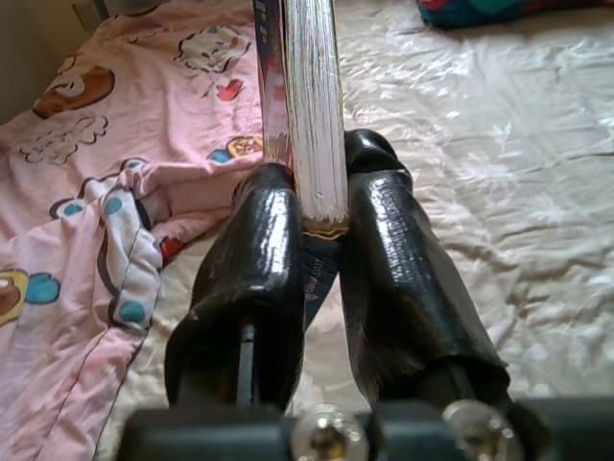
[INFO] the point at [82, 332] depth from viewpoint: 16.3 in.
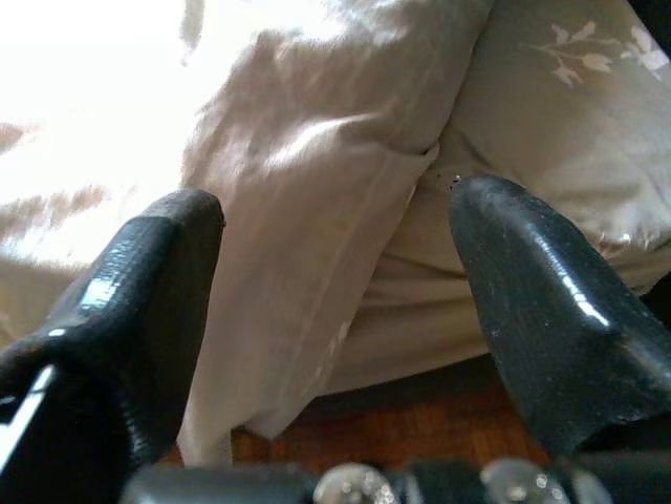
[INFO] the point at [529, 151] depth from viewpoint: 12.2 in.
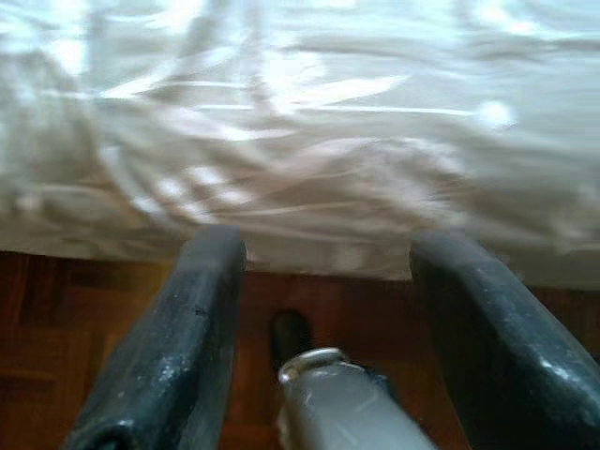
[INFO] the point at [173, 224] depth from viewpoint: 10.7 in.
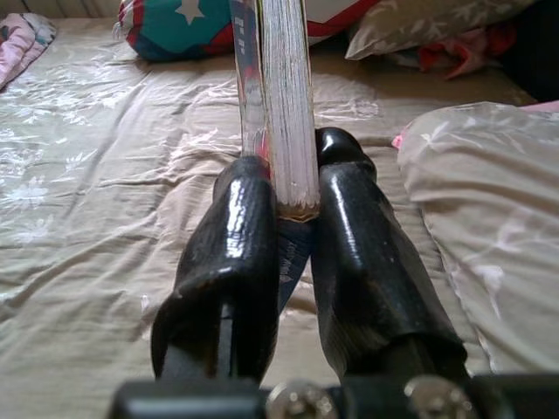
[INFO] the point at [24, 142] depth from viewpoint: 28.4 in.
